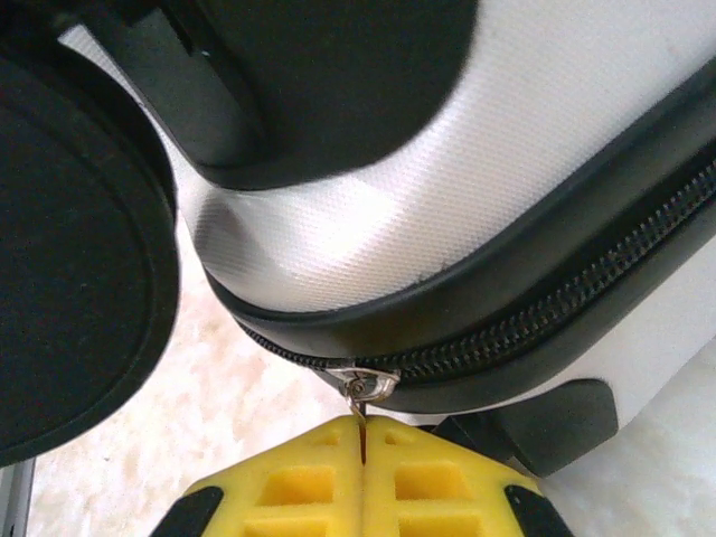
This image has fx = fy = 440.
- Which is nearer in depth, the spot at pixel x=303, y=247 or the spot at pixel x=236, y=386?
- The spot at pixel x=303, y=247
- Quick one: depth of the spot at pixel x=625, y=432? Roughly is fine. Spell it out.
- Seven inches
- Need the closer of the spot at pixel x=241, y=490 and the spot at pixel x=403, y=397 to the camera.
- The spot at pixel x=241, y=490
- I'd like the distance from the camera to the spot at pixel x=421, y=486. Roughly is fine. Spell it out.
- Three inches
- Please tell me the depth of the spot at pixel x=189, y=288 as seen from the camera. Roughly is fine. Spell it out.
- Sixteen inches
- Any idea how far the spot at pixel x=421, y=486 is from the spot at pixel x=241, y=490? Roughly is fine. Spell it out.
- One inch
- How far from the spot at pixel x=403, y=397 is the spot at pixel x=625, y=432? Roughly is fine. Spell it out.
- Five inches
